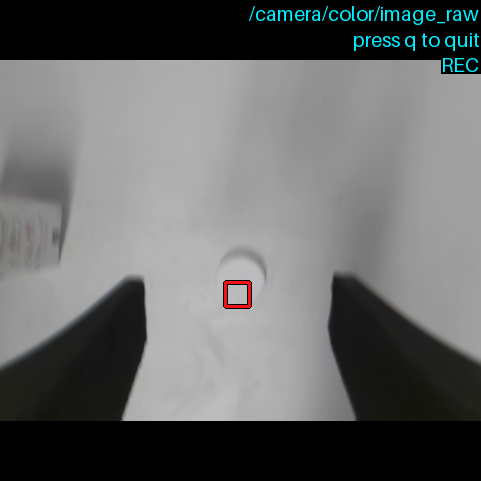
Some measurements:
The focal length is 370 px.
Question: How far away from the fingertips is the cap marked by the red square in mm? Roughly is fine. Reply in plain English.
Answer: Distance from the fingertips to the cap marked by the red square: 177 millimetres.

